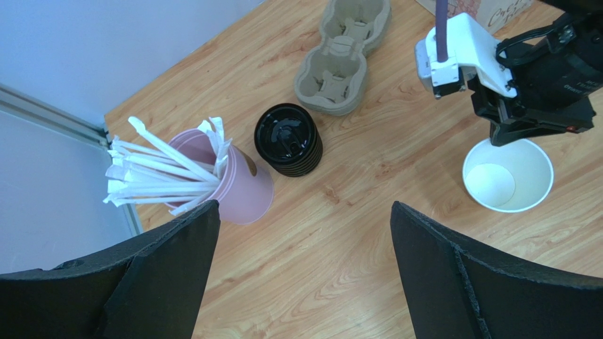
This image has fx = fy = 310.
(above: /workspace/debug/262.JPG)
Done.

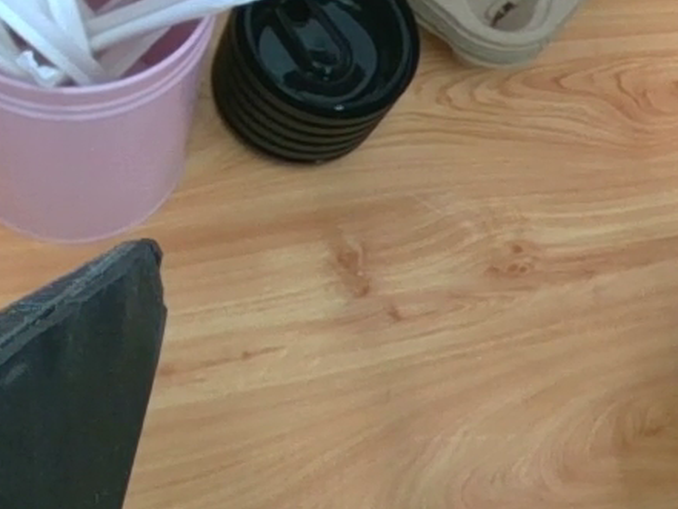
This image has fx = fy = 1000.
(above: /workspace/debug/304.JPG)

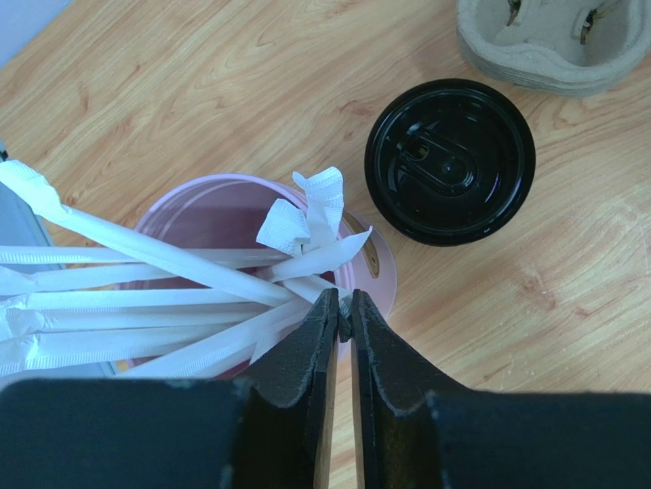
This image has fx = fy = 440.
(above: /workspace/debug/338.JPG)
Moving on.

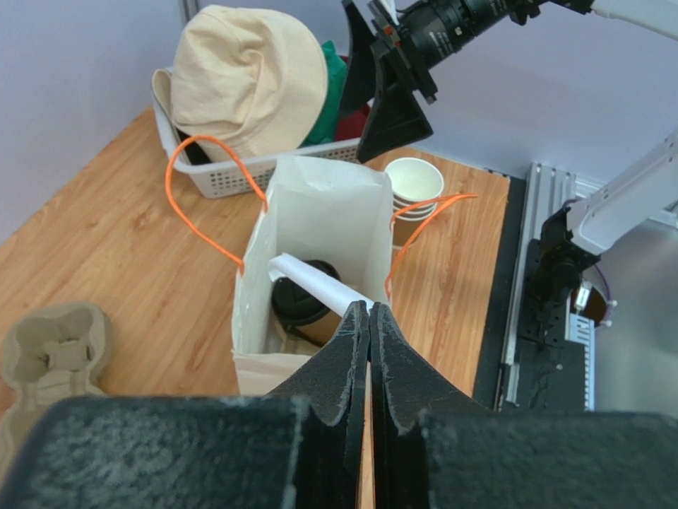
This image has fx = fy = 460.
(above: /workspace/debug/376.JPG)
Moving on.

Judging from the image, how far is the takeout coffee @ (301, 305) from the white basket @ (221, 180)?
292 mm
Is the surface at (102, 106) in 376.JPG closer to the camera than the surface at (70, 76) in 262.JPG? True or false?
False
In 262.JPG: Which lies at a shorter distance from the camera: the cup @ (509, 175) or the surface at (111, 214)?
The cup @ (509, 175)
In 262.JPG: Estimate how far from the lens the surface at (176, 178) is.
401 mm
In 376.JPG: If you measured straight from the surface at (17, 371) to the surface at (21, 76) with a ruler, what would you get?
389 mm
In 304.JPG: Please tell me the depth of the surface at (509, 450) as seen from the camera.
500 mm
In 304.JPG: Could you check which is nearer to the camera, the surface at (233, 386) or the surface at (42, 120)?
The surface at (42, 120)
